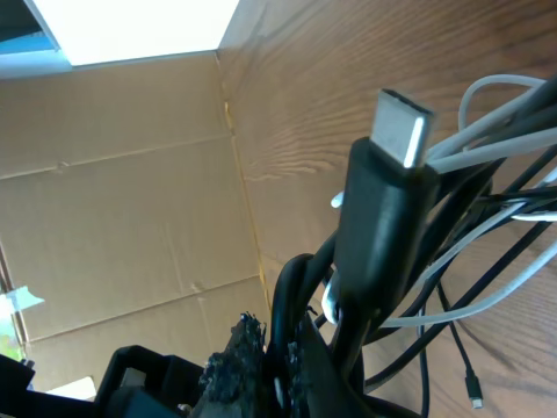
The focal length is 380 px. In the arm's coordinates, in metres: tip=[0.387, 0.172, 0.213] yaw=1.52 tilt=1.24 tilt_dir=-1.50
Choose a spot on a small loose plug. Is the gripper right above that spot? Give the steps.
Small loose plug: at (472, 396)
Going straight down, the gripper lands: right of the image
Gap right in the image ≈ -0.071 m
Gap up in the image ≈ -0.248 m
Image right, in the arm's axes = (cos(yaw), sin(yaw)) = (cos(1.52), sin(1.52)) = (0.051, 0.999)
Image up, in the arm's axes = (-sin(yaw), cos(yaw)) = (-0.999, 0.051)
Move = gap right * image right + gap up * image up = -0.071 * (0.051, 0.999) + (-0.248) * (-0.999, 0.051) = (0.244, -0.084) m
Goal = tip + move = (0.387, 0.172) + (0.244, -0.084) = (0.631, 0.088) m
Length of the move = sqrt(0.244^2 + (-0.084)^2) = 0.258 m
Lined up (within 0.02 m)? 0.258 >= 0.02, so no
